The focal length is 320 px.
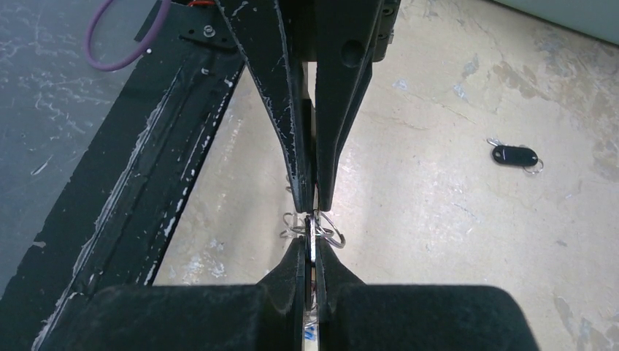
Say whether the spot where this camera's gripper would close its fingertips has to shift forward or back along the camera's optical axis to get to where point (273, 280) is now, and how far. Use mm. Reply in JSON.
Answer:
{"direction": "back", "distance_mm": 58}

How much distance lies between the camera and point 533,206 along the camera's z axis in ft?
1.068

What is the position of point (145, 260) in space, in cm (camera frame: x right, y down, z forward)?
(-15.5, 7.4, 28.7)

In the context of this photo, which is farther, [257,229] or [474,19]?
[474,19]

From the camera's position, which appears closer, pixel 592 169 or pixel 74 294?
pixel 74 294

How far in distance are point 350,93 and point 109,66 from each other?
0.344 m

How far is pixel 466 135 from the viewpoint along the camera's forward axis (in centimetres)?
35.0

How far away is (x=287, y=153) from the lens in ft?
0.435

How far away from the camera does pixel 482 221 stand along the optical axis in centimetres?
31.7

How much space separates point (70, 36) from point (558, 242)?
57.4 centimetres

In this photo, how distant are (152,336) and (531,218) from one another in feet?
1.231

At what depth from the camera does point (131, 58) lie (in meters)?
0.317

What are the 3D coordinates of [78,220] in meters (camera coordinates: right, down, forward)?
(-0.220, 0.038, 0.291)

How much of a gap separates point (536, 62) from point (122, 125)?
488 mm

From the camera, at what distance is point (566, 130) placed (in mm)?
358

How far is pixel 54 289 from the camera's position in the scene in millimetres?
271

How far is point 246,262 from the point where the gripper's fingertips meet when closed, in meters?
0.166

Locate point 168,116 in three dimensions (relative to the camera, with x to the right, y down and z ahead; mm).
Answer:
(-156, -67, 335)

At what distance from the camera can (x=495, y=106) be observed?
36.5cm

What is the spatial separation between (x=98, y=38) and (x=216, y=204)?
0.812 feet

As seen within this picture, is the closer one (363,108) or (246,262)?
(246,262)

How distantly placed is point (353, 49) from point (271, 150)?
0.771 ft

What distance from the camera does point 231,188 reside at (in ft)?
1.040

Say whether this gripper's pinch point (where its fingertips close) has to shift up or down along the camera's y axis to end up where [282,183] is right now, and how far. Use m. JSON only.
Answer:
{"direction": "up", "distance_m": 0.022}

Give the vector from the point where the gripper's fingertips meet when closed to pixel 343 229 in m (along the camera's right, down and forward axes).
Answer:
(0.029, 0.022, 0.160)

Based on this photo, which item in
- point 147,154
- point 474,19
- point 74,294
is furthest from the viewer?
point 474,19

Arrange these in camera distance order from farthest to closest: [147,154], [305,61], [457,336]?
[147,154], [305,61], [457,336]
